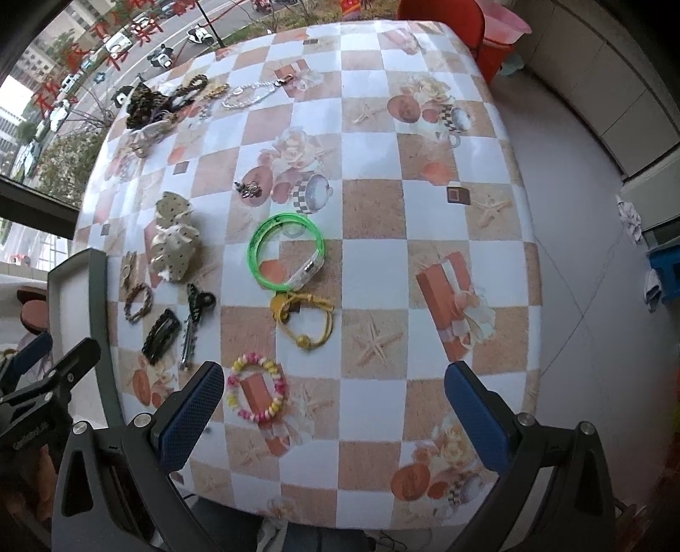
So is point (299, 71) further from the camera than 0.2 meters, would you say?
yes
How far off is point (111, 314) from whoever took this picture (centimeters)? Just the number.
28.2
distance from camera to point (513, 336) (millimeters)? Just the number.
212
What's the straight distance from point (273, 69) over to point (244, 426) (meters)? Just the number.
0.498
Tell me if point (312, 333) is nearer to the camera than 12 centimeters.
no
